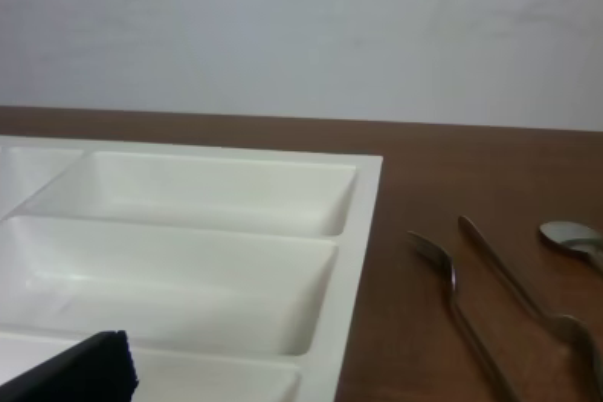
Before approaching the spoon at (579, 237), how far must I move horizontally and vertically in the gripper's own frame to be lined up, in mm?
Move 175 millimeters right and 143 millimeters down.
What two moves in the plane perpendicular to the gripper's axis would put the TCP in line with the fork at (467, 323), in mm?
Go 68 millimeters right and 153 millimeters down.
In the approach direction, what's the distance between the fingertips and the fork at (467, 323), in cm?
18.6 centimeters.
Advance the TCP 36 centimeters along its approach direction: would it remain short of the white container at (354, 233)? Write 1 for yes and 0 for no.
0
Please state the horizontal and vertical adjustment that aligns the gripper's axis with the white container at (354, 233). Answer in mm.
Go 7 millimeters left and 101 millimeters down.
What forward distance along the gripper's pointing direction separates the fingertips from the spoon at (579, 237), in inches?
10.9 inches ahead.
